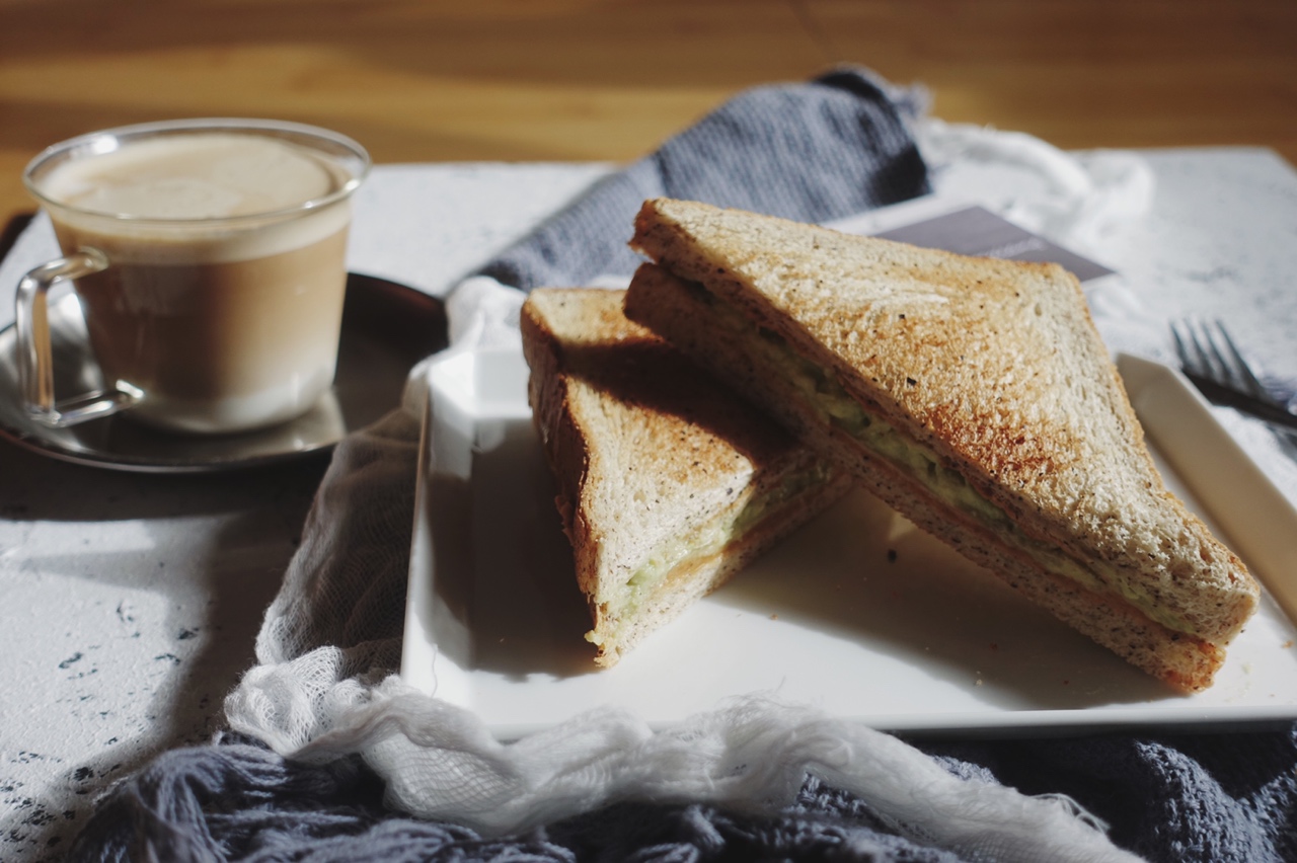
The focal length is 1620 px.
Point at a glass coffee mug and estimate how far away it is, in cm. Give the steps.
Location: (195, 269)
Edges: (23, 397), (361, 148)
Apparent span = √((361 - 23)² + (397 - 148)²) = 420 px
Physical span ≈ 10.4 cm
Depth = focal length · physical span / apparent span = 1620 · 10.4 / 420 = 40.1 cm
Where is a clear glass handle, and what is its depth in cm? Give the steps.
Location: (42, 346)
Edges: (47, 263), (64, 426)
Apparent span = √((64 - 47)² + (426 - 263)²) = 164 px
Physical span ≈ 4.0 cm
Depth = focal length · physical span / apparent span = 1620 · 4.0 / 164 = 39.5 cm
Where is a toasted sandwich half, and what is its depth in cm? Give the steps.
Location: (954, 412)
Edges: (647, 205), (1244, 620)
Apparent span = √((1244 - 647)² + (620 - 205)²) = 727 px
Physical span ≈ 17.0 cm
Depth = focal length · physical span / apparent span = 1620 · 17.0 / 727 = 37.9 cm
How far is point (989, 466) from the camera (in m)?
0.358
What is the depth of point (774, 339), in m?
0.396
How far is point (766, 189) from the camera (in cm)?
55.7
